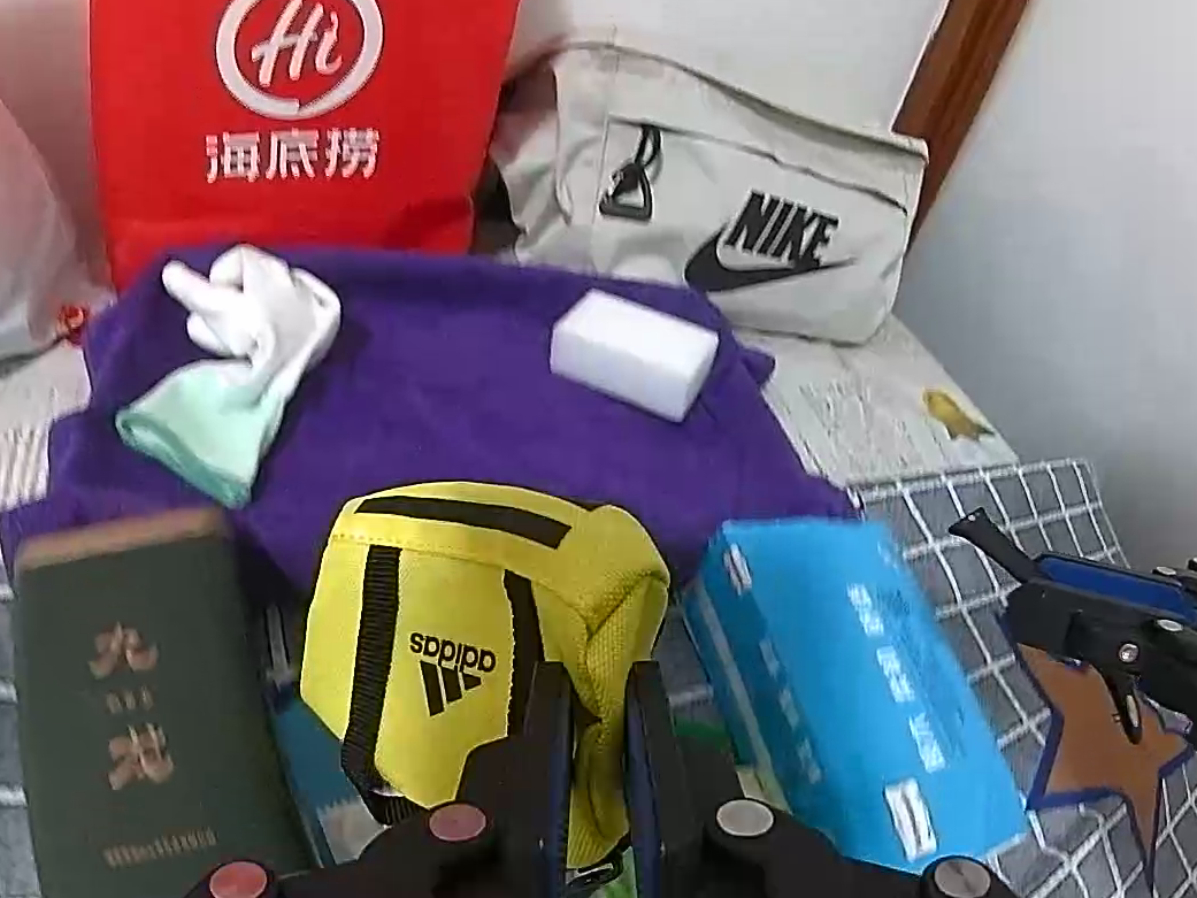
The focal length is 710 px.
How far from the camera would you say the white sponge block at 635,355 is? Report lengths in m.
0.367 m or so.
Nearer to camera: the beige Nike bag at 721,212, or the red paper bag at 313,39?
The red paper bag is closest.
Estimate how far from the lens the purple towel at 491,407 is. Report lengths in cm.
Around 35.8 cm.
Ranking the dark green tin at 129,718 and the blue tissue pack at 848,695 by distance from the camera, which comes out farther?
The blue tissue pack is further.
